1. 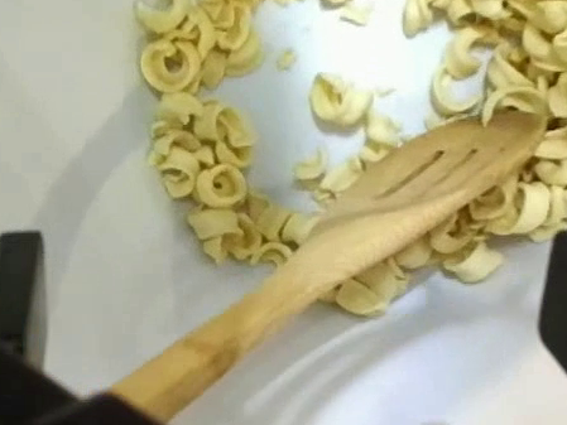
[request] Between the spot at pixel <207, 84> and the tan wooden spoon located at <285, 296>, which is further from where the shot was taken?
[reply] I'd go with the spot at pixel <207, 84>.
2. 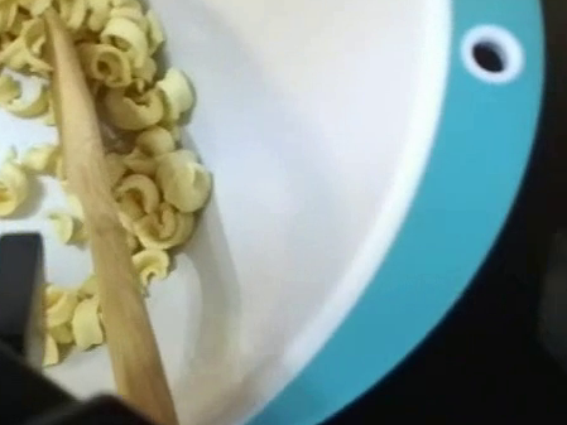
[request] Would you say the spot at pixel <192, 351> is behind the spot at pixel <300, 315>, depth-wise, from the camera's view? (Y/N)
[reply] Y
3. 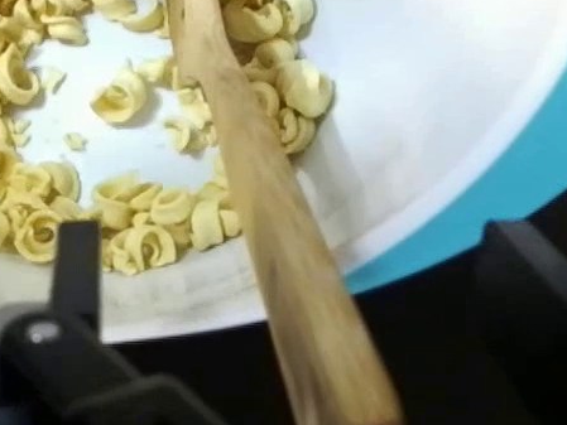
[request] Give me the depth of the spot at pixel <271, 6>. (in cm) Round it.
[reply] The depth is 37 centimeters.
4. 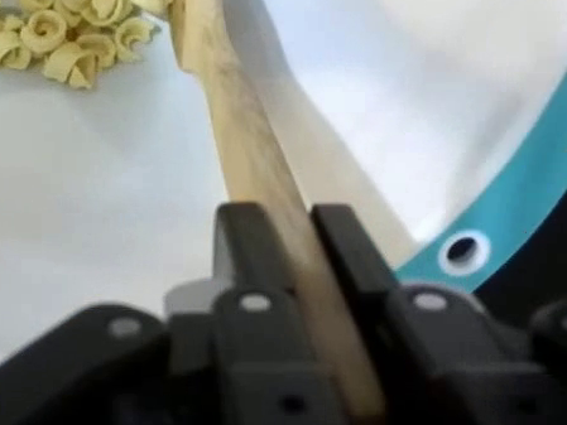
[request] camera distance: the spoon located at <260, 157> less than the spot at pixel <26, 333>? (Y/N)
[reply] Y
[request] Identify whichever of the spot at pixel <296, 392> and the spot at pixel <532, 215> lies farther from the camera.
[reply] The spot at pixel <532, 215> is the farther one.
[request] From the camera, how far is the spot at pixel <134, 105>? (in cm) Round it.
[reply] I'd estimate 37 centimeters.
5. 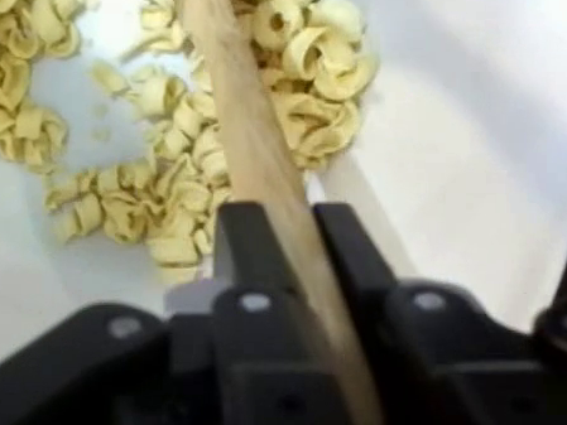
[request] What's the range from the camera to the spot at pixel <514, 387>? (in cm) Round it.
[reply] The camera is 11 centimeters from the spot at pixel <514, 387>.
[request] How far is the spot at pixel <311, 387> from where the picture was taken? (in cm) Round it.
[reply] 10 centimeters from the camera.
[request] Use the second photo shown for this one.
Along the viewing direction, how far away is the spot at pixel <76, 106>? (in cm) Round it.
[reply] Its depth is about 32 centimeters.
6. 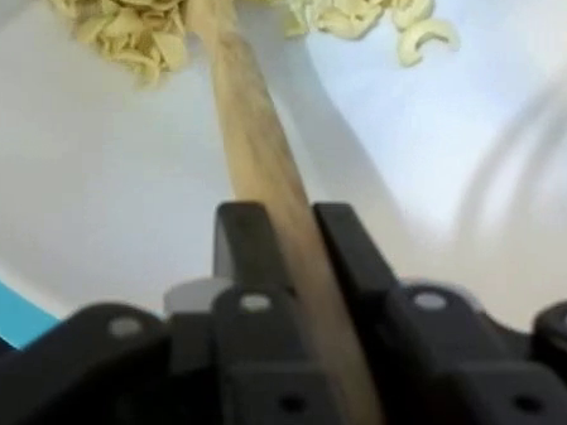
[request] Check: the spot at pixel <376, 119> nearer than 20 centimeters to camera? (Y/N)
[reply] N
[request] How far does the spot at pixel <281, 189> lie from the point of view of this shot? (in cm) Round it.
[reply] The spot at pixel <281, 189> sits about 18 centimeters away.
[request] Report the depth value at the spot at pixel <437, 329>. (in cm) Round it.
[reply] Roughly 13 centimeters from the viewpoint.
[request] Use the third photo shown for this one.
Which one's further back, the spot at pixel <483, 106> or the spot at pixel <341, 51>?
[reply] Looks like the spot at pixel <341, 51>.
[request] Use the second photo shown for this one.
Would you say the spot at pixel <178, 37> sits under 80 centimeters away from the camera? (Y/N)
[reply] Y
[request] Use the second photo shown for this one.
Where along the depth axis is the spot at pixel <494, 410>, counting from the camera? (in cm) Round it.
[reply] 36 centimeters or so.
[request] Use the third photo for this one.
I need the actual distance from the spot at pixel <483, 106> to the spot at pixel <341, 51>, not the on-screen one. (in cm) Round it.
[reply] About 14 centimeters, straight-line.
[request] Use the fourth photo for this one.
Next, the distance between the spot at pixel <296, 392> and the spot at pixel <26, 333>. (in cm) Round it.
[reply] Around 19 centimeters, point to point.
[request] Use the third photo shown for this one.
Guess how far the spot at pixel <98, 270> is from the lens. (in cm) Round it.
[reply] 14 centimeters, roughly.
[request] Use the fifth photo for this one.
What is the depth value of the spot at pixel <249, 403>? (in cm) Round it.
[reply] Estimated at 10 centimeters.
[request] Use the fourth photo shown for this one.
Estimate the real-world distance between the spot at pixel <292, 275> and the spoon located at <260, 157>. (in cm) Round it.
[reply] 5 centimeters
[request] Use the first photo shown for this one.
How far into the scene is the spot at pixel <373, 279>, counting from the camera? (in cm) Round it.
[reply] 36 centimeters, roughly.
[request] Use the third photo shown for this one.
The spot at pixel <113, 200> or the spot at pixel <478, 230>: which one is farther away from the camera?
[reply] The spot at pixel <113, 200>, by depth.
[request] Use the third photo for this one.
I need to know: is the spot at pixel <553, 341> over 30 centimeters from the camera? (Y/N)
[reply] N
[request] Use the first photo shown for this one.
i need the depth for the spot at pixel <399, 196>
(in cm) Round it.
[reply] Depth: 32 centimeters.
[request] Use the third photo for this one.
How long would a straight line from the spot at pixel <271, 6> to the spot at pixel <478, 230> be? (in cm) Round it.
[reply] Close to 20 centimeters.
